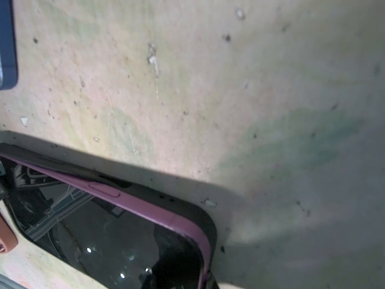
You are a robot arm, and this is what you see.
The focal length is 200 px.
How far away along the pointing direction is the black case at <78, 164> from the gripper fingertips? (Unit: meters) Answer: Around 0.039 meters forward.
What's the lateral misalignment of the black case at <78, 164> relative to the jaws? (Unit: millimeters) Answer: 53 millimeters left, roughly.
